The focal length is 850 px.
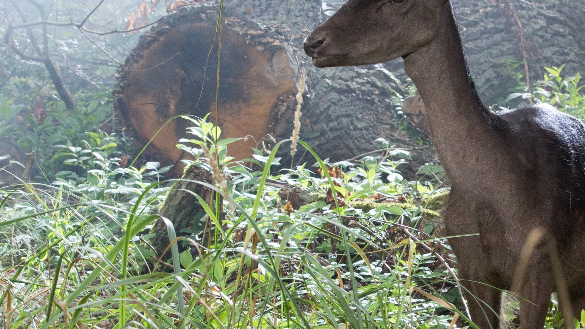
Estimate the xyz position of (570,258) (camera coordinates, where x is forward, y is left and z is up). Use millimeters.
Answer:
(3001, -1011, -344)

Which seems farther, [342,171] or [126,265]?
[342,171]

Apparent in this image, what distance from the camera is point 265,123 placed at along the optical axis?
6828 millimetres

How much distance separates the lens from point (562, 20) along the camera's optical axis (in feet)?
30.9

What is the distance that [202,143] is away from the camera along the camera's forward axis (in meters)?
4.25

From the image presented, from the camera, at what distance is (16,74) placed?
12.2 metres

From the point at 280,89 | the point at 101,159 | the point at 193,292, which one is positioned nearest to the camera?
the point at 193,292

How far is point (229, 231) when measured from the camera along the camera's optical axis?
217 cm

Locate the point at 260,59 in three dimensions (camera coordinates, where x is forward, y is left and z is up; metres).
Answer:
(6.89, 0.24, 0.83)

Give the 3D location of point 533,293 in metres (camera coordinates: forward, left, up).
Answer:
(2.75, -0.80, -0.43)

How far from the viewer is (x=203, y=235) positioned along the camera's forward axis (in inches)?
106

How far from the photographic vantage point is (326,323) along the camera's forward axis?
234 cm

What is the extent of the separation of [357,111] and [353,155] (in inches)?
17.2

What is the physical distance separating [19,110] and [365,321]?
355 inches

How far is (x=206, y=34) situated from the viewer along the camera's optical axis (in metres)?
7.25

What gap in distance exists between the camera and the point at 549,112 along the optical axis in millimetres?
3232

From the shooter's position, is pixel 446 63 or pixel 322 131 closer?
pixel 446 63

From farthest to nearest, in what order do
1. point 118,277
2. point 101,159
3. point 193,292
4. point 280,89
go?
1. point 280,89
2. point 101,159
3. point 118,277
4. point 193,292

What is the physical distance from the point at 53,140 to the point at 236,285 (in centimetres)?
725

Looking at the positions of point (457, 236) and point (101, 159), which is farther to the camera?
point (101, 159)

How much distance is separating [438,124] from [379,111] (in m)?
4.24

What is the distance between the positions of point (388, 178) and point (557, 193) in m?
2.36

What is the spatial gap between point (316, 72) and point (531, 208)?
14.7 ft
